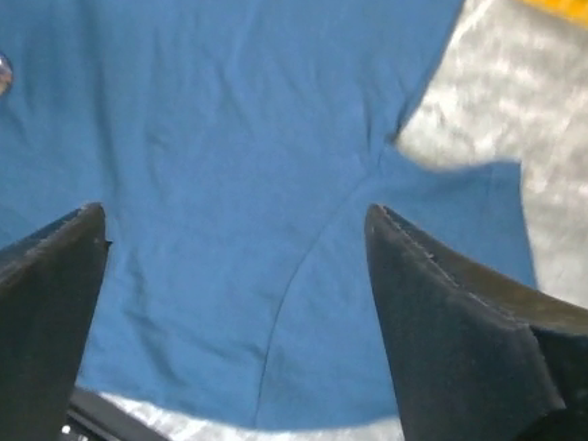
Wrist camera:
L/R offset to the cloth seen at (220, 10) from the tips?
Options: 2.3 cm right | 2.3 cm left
2.3 cm left

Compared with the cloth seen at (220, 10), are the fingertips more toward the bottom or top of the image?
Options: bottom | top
bottom

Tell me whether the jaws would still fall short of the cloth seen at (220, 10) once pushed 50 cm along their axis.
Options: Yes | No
No

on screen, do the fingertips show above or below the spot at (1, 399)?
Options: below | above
above

